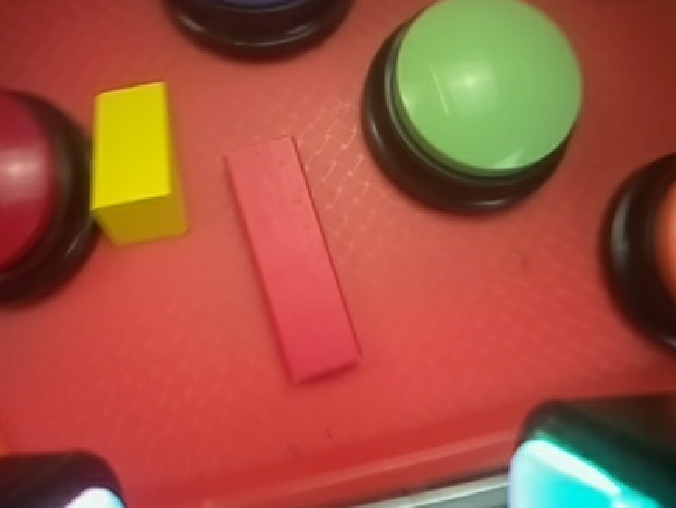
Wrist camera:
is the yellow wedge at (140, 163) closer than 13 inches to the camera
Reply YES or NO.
YES
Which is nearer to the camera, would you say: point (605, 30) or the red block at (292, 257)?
The red block at (292, 257), I think.
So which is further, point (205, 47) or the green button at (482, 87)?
Point (205, 47) is more distant.
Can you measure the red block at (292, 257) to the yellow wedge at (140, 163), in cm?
About 6.9 centimetres.
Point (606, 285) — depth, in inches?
The camera is 8.7 inches from point (606, 285).
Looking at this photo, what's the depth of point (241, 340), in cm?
Close to 20.6 centimetres.
